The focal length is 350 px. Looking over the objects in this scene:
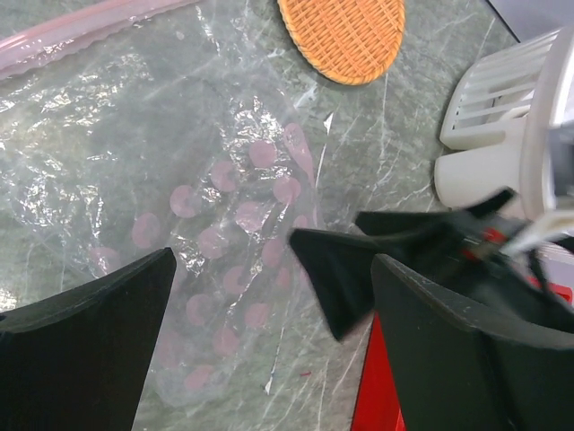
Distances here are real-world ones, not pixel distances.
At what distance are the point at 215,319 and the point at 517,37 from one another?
0.688m

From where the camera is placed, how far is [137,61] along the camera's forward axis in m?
0.288

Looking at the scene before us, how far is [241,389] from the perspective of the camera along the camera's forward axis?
0.364 metres

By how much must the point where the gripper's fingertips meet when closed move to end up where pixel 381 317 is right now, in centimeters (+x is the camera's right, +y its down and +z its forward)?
(4.3, 2.1, -1.3)

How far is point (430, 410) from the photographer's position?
0.089m

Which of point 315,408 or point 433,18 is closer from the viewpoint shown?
point 315,408

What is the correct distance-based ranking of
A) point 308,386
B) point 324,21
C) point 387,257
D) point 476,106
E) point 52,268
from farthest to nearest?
point 476,106 > point 308,386 > point 324,21 > point 52,268 > point 387,257

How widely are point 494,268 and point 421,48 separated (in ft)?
1.329

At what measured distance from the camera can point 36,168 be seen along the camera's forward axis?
0.257 m

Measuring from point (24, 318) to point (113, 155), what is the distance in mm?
236

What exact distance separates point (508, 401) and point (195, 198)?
0.964 feet

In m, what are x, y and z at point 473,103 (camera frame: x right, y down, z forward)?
(0.253, -0.153, 0.468)

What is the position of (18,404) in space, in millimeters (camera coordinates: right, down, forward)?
(-51, 36, 67)

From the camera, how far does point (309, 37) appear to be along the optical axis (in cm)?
35.8

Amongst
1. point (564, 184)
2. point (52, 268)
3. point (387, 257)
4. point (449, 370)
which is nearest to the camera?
point (449, 370)

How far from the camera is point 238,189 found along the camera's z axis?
0.345m

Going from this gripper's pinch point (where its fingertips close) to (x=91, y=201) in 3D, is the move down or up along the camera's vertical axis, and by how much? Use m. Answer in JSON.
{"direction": "up", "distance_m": 0.031}

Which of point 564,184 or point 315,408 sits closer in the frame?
point 564,184

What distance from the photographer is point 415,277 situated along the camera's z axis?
113mm

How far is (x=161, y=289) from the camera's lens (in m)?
0.136

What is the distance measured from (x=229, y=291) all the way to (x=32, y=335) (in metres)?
0.285

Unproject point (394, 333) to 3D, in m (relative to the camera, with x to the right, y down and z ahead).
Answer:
(0.037, 0.040, 0.120)

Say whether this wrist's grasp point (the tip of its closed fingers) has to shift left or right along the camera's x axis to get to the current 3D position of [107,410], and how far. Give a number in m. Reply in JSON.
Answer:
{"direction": "left", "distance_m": 0.044}

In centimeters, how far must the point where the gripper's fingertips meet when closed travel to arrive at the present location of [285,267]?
23.5

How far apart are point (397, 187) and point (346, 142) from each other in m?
0.105

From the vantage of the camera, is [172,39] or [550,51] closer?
[172,39]

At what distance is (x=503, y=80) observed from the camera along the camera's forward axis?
1.463 ft
